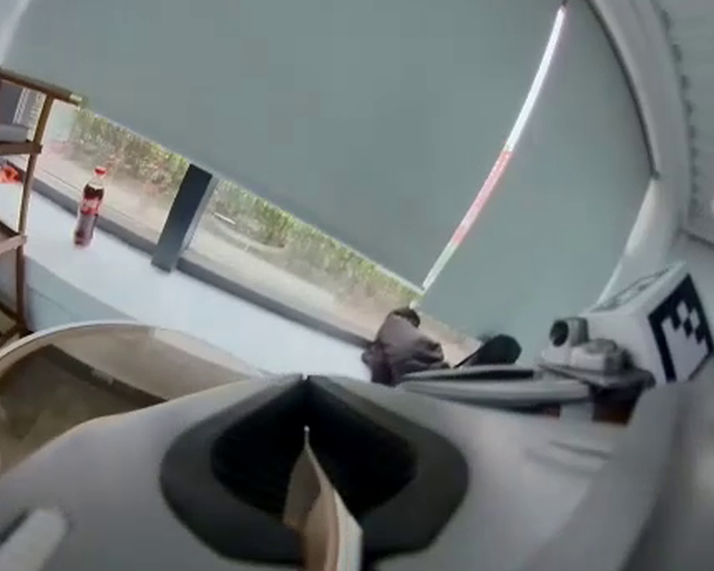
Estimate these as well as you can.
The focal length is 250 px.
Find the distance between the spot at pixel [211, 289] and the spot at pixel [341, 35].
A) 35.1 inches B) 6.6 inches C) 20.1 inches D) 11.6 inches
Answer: A)
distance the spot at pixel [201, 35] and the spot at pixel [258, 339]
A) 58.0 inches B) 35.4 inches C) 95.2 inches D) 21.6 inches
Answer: B)
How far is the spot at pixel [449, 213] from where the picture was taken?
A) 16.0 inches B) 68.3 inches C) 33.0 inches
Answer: C)
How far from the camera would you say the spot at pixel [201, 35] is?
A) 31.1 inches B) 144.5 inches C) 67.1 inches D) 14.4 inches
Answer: D)
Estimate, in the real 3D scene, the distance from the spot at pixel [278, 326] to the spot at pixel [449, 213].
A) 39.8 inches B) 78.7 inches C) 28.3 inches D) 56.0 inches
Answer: C)
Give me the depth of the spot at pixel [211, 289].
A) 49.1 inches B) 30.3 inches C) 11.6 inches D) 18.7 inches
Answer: B)
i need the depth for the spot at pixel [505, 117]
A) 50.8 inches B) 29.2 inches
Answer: B)
